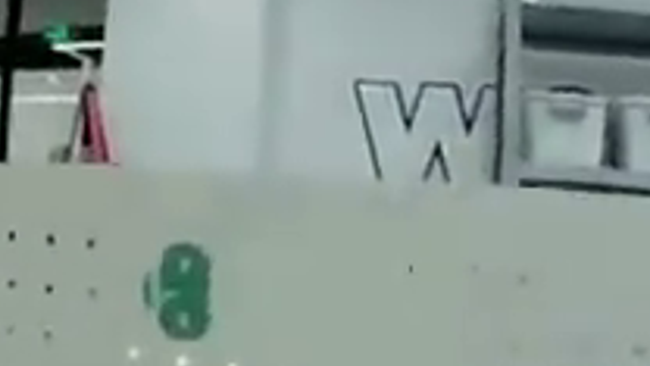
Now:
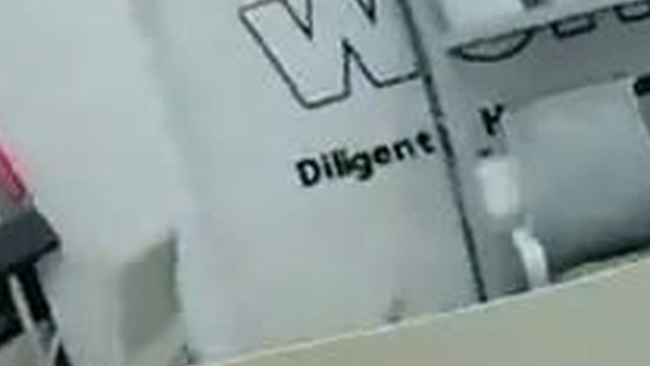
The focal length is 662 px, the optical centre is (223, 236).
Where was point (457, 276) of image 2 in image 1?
out of view
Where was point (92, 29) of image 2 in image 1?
[221, 50]
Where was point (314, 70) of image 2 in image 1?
[400, 157]
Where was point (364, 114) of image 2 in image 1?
hidden
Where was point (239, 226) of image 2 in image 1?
hidden
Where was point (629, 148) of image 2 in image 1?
hidden
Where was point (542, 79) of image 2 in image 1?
hidden
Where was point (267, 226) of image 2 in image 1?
hidden
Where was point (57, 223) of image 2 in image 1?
hidden
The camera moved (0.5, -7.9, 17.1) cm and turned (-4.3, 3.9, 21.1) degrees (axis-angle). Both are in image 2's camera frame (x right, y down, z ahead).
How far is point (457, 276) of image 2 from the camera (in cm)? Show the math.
Same point in image 1: out of view, so can't triangulate
Depth ≈ 248.4 cm
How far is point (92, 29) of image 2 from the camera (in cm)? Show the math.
Same point in image 1: (221, 50)
Lens distortion: too large to triangulate
Depth ≈ 235.3 cm
